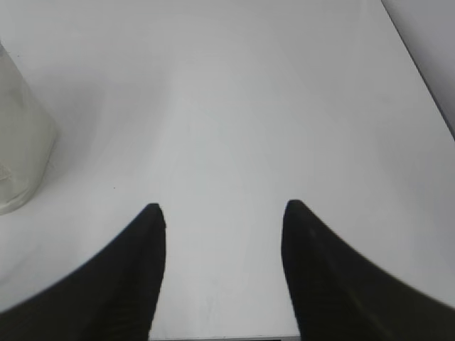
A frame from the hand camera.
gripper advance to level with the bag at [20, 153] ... 9 inches
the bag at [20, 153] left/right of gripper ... left
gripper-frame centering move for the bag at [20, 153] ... left: 8 inches / down: 3 inches
